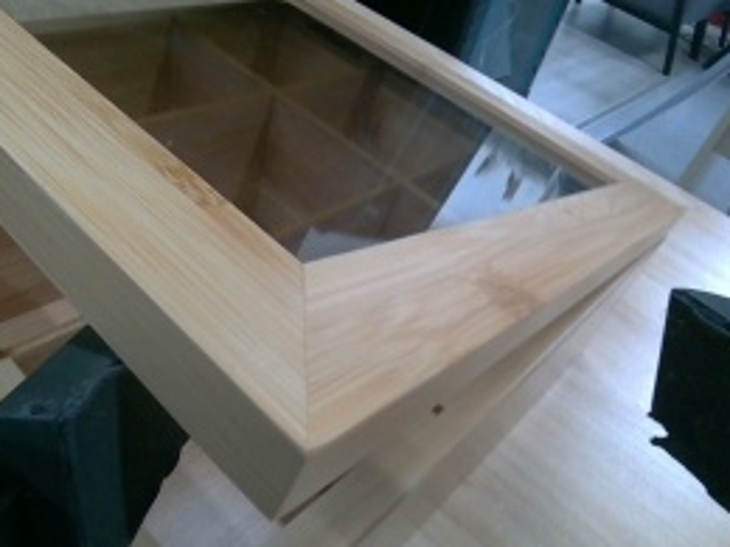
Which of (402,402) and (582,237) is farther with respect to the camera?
(582,237)

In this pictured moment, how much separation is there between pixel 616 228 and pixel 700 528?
12.8cm

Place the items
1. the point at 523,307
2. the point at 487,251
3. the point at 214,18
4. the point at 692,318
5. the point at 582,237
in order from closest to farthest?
the point at 692,318 → the point at 523,307 → the point at 487,251 → the point at 582,237 → the point at 214,18

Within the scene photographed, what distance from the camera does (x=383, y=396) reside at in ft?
0.250

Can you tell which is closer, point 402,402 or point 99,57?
point 402,402

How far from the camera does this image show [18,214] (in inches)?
3.42

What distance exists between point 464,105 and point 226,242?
205mm

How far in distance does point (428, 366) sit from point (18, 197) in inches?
2.44

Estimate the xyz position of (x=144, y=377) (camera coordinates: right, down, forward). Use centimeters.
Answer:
(-2.8, 1.3, 7.7)

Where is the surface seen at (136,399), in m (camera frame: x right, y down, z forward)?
(-0.029, 0.016, 0.078)

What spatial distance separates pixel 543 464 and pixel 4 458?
21.2 cm

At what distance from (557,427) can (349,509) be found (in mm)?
153

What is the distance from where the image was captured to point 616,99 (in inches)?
100.96

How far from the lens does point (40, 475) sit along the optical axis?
6.4cm

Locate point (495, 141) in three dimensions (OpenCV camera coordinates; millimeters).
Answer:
(55, -55, 257)

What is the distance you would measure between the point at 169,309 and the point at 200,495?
0.140m

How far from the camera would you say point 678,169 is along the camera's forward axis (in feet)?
6.988

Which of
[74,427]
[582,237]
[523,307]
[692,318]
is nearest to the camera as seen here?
[74,427]

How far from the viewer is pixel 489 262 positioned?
133mm

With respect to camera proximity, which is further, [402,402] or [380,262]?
[380,262]

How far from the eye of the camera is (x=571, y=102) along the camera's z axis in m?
2.420

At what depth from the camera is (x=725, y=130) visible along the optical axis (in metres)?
1.456

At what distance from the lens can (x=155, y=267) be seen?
0.078 metres
